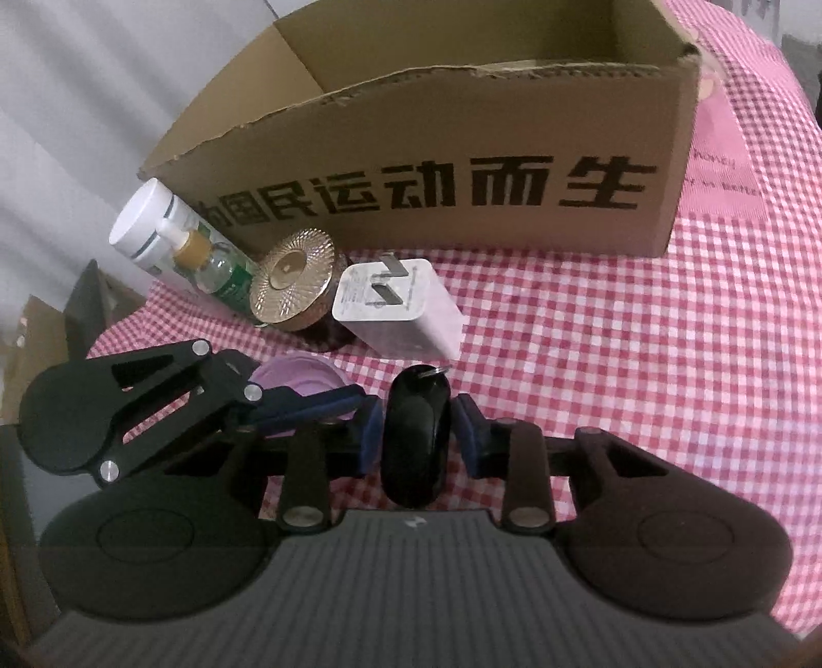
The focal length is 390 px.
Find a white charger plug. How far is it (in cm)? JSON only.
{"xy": [395, 316], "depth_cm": 15.0}
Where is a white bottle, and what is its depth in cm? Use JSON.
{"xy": [166, 233], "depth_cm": 17.5}
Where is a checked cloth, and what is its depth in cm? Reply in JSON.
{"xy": [642, 359], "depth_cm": 15.0}
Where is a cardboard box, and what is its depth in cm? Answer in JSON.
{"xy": [462, 195], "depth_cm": 16.3}
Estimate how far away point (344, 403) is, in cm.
15.5
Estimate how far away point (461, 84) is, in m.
0.106
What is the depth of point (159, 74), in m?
0.839
